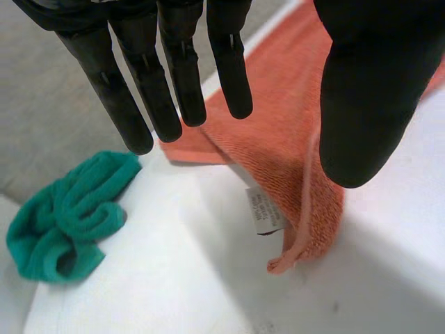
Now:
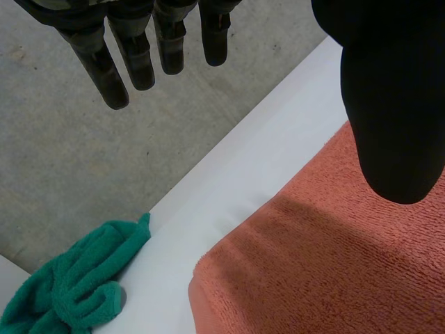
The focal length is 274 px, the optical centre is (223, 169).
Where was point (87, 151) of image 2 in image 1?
[70, 84]
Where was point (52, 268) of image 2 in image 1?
[50, 192]
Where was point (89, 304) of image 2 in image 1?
[93, 219]
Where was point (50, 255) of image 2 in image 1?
[39, 188]
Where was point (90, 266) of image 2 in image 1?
[88, 189]
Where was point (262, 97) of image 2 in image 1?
[248, 36]
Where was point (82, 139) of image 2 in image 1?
[64, 71]
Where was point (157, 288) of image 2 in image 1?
[158, 202]
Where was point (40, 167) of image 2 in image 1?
[21, 99]
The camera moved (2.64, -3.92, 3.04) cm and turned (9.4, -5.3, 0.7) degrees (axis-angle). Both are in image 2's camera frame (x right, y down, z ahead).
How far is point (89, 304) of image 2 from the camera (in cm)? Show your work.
In image 1: (93, 219)
Lens distortion: small
With the camera's turn undone = (93, 219) rotated by (-9.4, 5.3, -0.7) degrees = (119, 266)
Parallax in y = 266 − 304 = -38 px
Pixels from centre = 266 − 169 = 97 px
Depth = (focal length × move down − pixels from centre × move ahead) / parallax = (274 × (-3.92) − 97 × 3.04) / (-38) = (-1074.08 − 294.88) / (-38) = -1368.96 / (-38) = 36.0 cm
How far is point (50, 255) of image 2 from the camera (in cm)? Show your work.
In image 1: (39, 188)
Lens distortion: small
With the camera's turn undone = (39, 188) rotated by (-9.4, 5.3, -0.7) degrees = (70, 234)
Parallax in y = 234 − 255 = -21 px
Pixels from centre = 234 − 169 = 65 px
Depth = (focal length × move down − pixels from centre × move ahead) / parallax = (274 × (-3.92) − 65 × 3.04) / (-21) = (-1074.08 − 197.6) / (-21) = -1271.68 / (-21) = 60.6 cm
